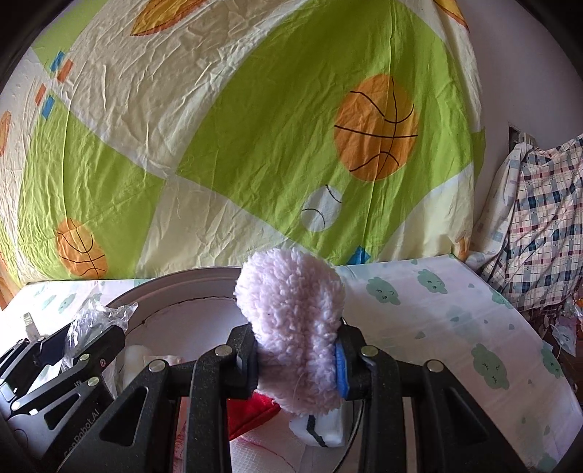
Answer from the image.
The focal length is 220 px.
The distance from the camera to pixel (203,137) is 25 cm.
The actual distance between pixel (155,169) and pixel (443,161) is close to 43 cm.
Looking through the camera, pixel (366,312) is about 26 cm away.
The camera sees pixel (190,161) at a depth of 26 cm.
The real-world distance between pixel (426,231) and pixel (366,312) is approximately 20 cm.
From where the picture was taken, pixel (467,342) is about 19 cm away.
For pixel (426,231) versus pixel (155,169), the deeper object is pixel (426,231).
